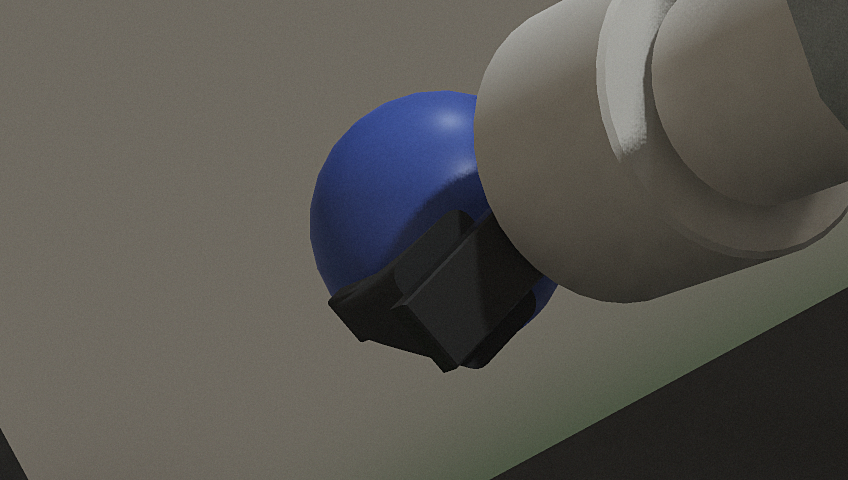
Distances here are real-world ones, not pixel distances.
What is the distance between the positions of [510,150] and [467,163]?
0.197 feet

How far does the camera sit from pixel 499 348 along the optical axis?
1.693ft

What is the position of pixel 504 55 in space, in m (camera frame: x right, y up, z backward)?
(0.015, 0.035, -0.514)

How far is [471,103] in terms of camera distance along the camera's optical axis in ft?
1.888

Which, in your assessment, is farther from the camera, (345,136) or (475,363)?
(345,136)

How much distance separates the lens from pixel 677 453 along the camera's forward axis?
15.242ft

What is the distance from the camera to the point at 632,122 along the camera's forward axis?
47.6 centimetres

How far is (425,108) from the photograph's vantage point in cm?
57.2

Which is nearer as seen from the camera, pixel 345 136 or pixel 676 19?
pixel 676 19

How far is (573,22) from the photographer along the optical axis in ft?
1.611

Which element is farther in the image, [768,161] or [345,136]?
[345,136]

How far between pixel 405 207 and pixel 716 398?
4.362 meters

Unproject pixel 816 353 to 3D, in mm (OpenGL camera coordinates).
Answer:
(694, -201, -4833)

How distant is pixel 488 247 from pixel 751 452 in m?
3.956

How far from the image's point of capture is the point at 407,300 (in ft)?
1.648

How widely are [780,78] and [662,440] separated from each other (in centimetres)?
436.9

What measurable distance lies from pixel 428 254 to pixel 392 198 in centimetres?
5.0

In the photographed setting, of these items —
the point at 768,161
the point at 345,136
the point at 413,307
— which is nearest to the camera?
the point at 768,161

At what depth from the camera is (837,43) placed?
1.325ft

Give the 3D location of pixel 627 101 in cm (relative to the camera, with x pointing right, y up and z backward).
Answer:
(3.5, 2.4, -47.6)

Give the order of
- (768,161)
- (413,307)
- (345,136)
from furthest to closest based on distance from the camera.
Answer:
1. (345,136)
2. (413,307)
3. (768,161)

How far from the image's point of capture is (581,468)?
16.004 feet

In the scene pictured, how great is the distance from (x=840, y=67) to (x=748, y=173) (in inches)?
2.55
